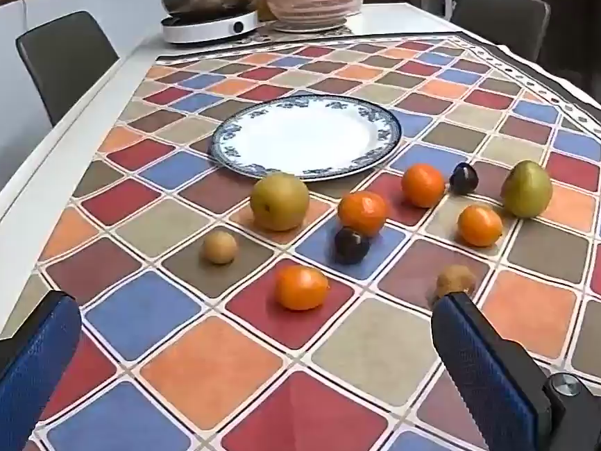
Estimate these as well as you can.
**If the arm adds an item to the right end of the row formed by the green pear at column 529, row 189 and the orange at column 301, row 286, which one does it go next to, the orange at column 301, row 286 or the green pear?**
the green pear

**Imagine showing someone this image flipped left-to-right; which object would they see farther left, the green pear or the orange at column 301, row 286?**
the green pear

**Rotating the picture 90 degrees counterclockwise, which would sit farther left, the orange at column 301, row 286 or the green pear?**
the green pear

